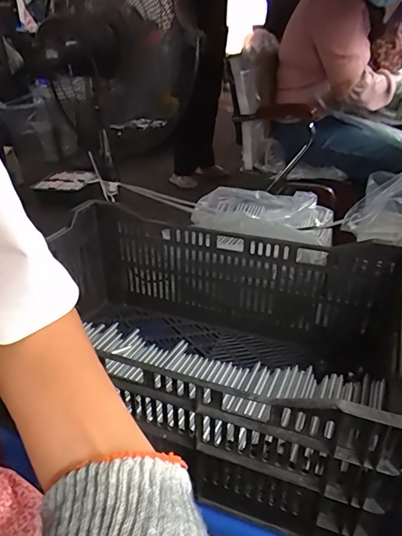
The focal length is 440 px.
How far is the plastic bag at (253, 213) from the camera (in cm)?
119.7
